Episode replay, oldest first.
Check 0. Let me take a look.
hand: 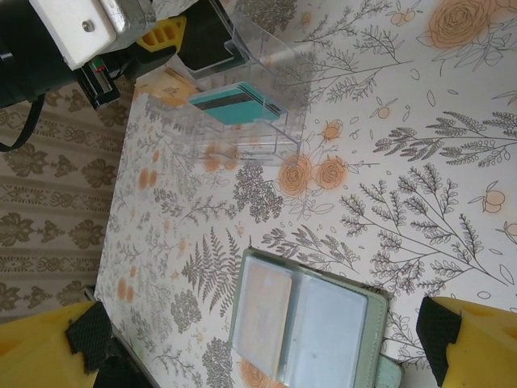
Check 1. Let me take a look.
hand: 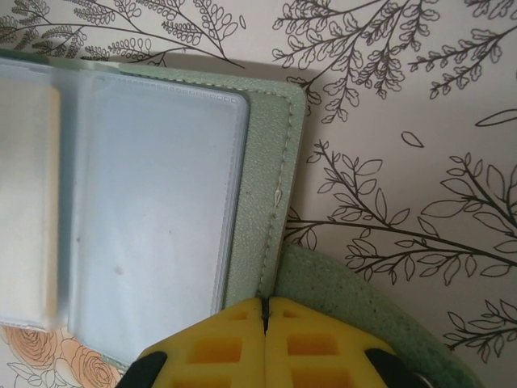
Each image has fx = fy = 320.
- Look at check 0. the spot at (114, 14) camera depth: 157 mm.
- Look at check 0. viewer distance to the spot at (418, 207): 217 mm.
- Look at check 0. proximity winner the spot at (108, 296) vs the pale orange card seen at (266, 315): The pale orange card seen at (266, 315).
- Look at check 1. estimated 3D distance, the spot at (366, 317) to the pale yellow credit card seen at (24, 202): 121 mm.
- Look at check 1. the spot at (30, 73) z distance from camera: 104 mm.
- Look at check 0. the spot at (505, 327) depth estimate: 71 mm.
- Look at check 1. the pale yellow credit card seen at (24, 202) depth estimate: 112 mm.
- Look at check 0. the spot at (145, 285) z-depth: 500 mm.
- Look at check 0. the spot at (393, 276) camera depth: 223 mm.
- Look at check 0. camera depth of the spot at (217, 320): 358 mm.
